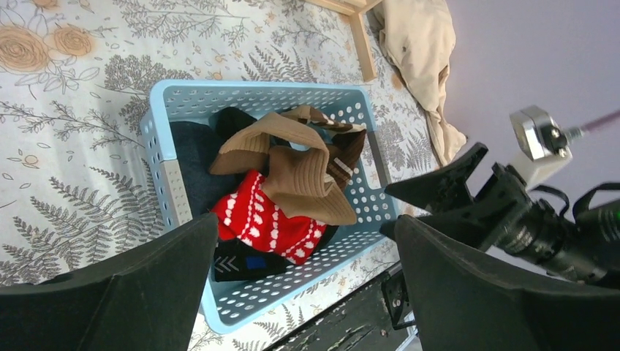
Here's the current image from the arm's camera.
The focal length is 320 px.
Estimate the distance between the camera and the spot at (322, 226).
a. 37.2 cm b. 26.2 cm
a
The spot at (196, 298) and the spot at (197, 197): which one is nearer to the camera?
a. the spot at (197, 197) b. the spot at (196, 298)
b
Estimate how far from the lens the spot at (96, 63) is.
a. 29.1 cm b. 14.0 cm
a
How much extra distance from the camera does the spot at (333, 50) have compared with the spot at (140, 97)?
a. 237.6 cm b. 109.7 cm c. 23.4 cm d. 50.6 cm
c
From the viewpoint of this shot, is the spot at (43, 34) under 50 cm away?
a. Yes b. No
a
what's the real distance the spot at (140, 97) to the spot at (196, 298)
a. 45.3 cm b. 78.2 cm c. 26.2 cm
c
